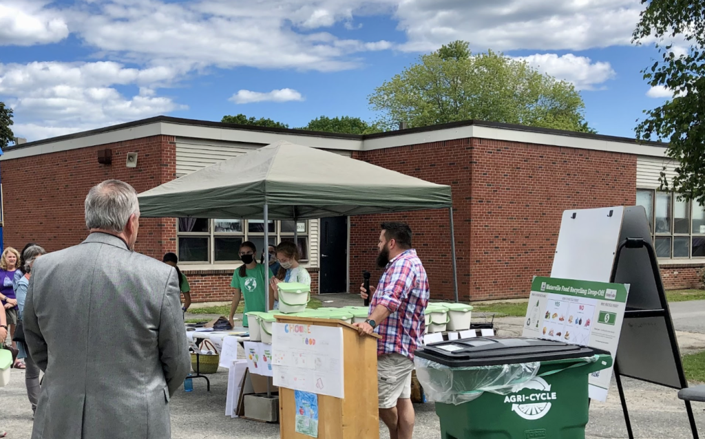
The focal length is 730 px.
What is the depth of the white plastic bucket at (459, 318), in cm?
783.6
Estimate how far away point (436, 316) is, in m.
7.68
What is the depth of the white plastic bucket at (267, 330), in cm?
686.3
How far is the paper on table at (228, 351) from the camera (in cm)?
759.8
